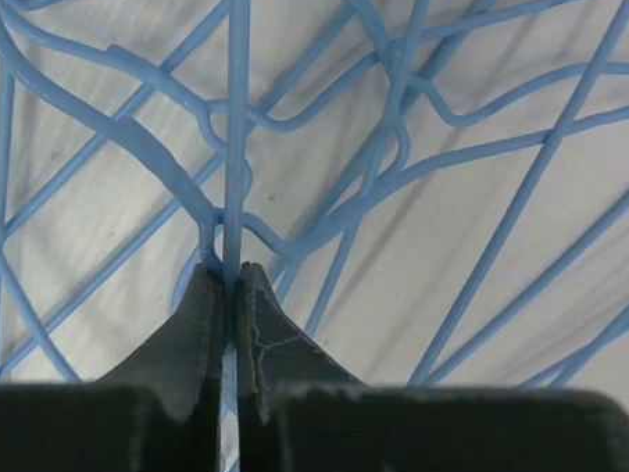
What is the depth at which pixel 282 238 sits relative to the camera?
0.209 metres

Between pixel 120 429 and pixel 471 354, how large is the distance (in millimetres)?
234

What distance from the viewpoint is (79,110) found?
16.9 centimetres

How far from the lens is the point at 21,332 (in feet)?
0.653

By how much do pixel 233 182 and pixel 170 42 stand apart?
0.159 feet

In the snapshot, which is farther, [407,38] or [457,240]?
[457,240]

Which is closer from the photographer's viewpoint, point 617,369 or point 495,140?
point 495,140

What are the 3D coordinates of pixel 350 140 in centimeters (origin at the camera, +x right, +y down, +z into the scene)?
(1.1, -3.2, 20.1)

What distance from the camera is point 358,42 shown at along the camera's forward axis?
18.8 cm

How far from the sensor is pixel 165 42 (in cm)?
17.2

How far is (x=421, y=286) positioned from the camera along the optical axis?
0.233 meters

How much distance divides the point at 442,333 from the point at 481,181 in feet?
0.208

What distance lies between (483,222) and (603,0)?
8.2cm

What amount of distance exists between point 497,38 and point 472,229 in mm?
68

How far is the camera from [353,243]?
0.714 ft

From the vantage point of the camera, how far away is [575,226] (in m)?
0.239

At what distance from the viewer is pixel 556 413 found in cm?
3.6

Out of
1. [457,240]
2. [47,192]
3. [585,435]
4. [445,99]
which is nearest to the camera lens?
[585,435]

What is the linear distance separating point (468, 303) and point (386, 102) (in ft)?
0.293

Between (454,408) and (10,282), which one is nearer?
(454,408)

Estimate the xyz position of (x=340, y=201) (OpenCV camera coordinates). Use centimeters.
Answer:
(0.8, -1.2, 20.9)

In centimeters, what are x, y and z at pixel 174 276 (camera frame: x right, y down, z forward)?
(-4.9, 1.4, 20.5)

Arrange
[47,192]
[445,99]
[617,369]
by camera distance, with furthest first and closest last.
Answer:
[617,369] → [445,99] → [47,192]
